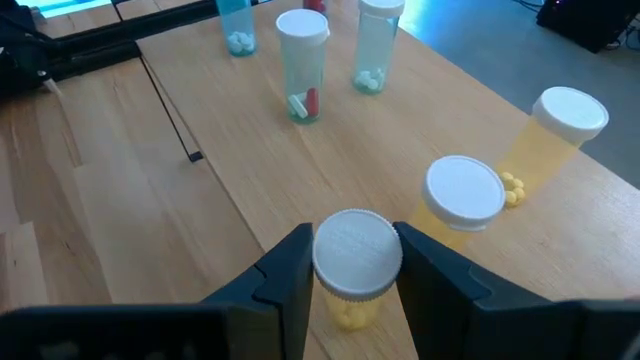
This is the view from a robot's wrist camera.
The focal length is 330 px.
The distance between the camera and pixel (438, 185) comes out to 108 mm.
The distance separating pixel (438, 185) and pixel (216, 243) is roughly 259 mm.
Weighing pixel (554, 312) against pixel (536, 109) for camera distance, the nearer is pixel (554, 312).
From the viewpoint of this photo, pixel (462, 37) is 2131 mm away.
From where the picture was taken, pixel (279, 269) is about 72 mm away.
The distance between the lens and pixel (216, 243) is 315 mm.
Looking through the camera, pixel (475, 245) is about 166 mm away.
